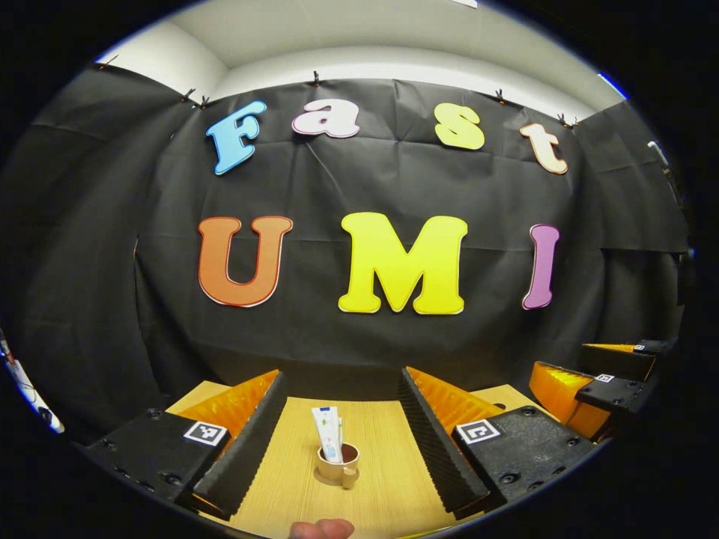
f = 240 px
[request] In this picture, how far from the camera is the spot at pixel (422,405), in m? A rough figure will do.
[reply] Roughly 0.10m from the viewpoint.
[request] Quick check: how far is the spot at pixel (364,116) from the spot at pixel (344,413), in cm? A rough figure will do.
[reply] That's roughly 103cm.
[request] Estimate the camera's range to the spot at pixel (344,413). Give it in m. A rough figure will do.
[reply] I'd estimate 0.52m.
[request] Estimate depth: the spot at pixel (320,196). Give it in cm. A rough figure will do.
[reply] Looks like 63cm.
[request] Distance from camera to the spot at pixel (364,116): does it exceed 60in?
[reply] no
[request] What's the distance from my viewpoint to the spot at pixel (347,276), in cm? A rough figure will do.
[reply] It's about 61cm away.
